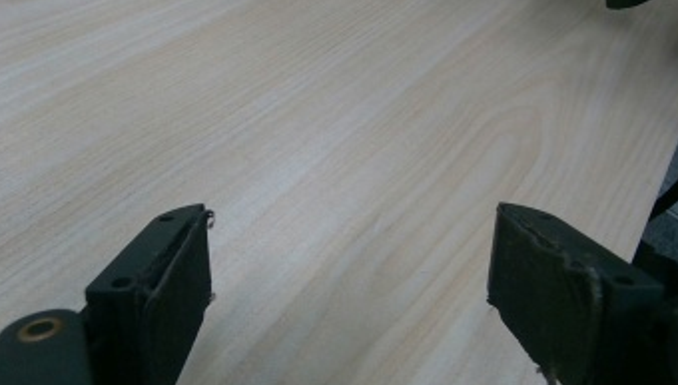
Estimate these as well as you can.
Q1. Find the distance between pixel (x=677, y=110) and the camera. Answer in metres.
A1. 0.233 m

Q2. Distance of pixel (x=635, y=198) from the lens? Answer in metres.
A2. 0.187 m

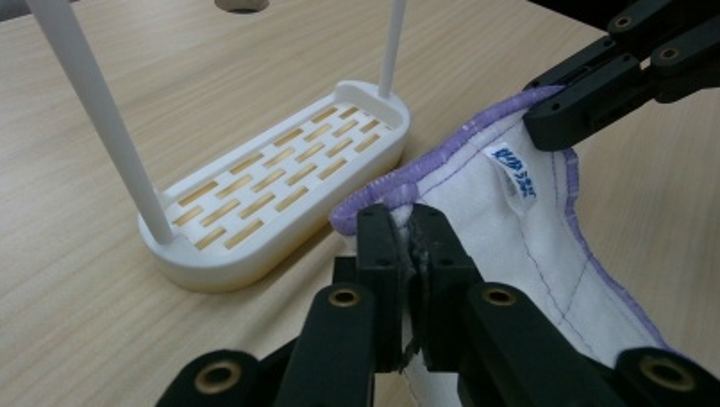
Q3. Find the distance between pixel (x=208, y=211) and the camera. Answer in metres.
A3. 0.194 m

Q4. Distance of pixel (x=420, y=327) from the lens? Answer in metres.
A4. 0.080 m

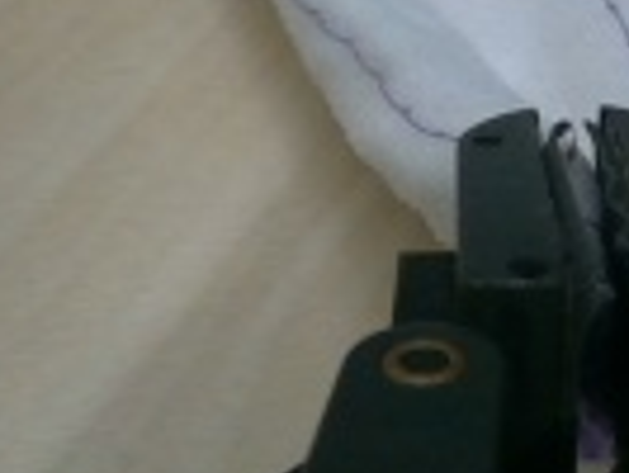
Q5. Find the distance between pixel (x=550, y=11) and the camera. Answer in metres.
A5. 0.132 m

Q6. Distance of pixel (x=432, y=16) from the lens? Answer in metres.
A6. 0.128 m

